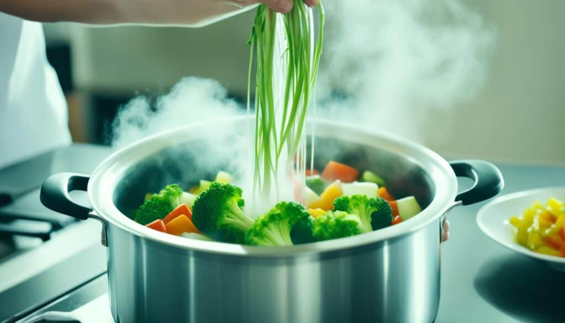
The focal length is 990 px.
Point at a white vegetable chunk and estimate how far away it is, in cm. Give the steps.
Pixel: (360, 189)
Endpoints: (341, 188), (377, 189)
Apparent size = √((377 - 341)² + (189 - 188)²) = 36 px
Actual size ≈ 3.0 cm
Depth = focal length · actual size / apparent size = 990 · 3.0 / 36 = 82.5 cm
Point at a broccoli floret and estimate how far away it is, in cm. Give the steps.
Pixel: (276, 225)
Endpoints: (248, 244), (303, 207)
Apparent size = √((303 - 248)² + (244 - 207)²) = 66 px
Actual size ≈ 4.7 cm
Depth = focal length · actual size / apparent size = 990 · 4.7 / 66 = 70.5 cm
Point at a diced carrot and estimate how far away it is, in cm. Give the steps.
Pixel: (181, 226)
Endpoints: (165, 225), (197, 229)
Apparent size = √((197 - 165)² + (229 - 225)²) = 32 px
Actual size ≈ 2.6 cm
Depth = focal length · actual size / apparent size = 990 · 2.6 / 32 = 80.4 cm
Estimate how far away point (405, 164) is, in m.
0.85
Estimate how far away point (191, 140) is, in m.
0.89
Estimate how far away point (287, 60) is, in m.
0.85
